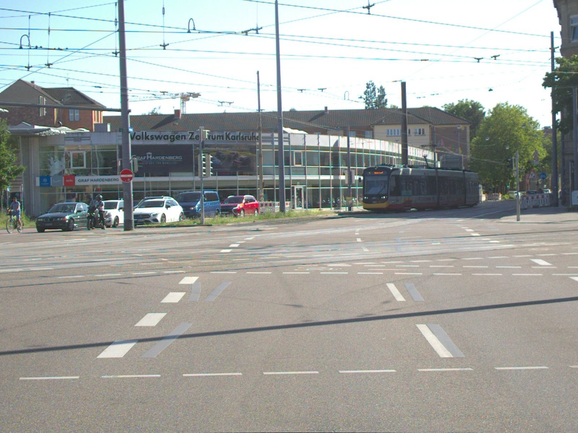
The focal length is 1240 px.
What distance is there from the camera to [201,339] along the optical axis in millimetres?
13604

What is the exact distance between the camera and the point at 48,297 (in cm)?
1850

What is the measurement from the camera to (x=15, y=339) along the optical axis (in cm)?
1379

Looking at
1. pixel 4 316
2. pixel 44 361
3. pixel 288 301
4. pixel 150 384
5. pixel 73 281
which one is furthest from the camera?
pixel 73 281

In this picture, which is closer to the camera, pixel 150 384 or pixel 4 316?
pixel 150 384

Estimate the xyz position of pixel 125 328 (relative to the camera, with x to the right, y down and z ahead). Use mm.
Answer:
(-1942, 1324, 14735)

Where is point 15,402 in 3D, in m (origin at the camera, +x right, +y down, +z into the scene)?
(-2.12, 1.43, 9.59)

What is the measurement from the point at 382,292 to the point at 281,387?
369 inches

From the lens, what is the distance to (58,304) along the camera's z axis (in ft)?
57.7

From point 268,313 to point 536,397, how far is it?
7.13m

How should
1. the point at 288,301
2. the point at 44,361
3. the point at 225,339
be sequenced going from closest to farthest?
the point at 44,361 < the point at 225,339 < the point at 288,301

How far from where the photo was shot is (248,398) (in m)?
9.72

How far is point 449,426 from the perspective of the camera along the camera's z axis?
27.7 feet

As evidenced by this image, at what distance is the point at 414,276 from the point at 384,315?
6.33 metres

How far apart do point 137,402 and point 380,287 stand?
36.0ft

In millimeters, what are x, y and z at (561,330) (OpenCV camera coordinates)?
(3196, 1330, 14490)

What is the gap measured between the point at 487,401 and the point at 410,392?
81 cm

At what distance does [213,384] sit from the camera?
408 inches

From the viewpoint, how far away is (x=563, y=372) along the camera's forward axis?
11.0 m

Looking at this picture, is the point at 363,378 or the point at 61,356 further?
the point at 61,356

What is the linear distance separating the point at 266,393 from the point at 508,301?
8.92 meters

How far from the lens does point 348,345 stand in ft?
42.9

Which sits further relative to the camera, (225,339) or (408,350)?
(225,339)
